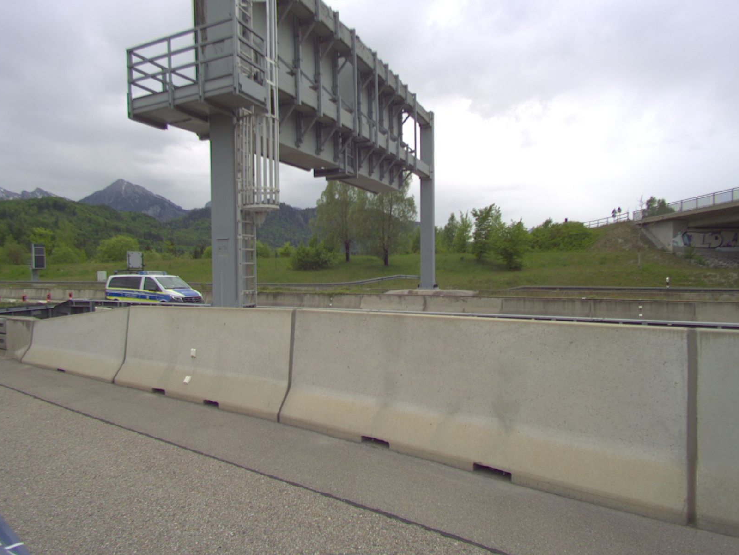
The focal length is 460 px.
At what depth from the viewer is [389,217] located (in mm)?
52053

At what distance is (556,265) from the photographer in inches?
2058

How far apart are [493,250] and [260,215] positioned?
45.0 metres

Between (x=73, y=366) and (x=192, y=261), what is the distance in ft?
214

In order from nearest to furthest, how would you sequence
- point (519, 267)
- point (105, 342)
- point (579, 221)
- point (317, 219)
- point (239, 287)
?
point (105, 342)
point (239, 287)
point (519, 267)
point (317, 219)
point (579, 221)

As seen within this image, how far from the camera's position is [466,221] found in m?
63.2

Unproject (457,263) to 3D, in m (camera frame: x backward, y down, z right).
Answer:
(-54.16, -1.59, 10.10)

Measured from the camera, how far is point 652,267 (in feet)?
144

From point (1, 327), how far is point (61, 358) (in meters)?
3.44

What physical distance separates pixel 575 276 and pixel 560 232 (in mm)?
19918

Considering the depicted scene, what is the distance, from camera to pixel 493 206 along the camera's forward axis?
5273 centimetres

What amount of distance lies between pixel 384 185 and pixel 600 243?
156 feet

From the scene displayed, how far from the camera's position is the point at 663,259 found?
2008 inches

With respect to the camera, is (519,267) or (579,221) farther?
(579,221)

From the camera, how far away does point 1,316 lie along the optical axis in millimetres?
10563

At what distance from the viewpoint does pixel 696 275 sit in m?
41.3

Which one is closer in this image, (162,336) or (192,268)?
(162,336)

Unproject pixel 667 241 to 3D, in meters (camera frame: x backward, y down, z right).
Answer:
(-55.21, -4.05, 34.21)

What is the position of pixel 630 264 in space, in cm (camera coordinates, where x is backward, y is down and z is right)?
(-5058, -132, 2752)

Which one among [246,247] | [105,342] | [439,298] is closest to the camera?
[105,342]

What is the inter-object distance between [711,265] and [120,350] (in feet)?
183

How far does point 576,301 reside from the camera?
19.9 meters
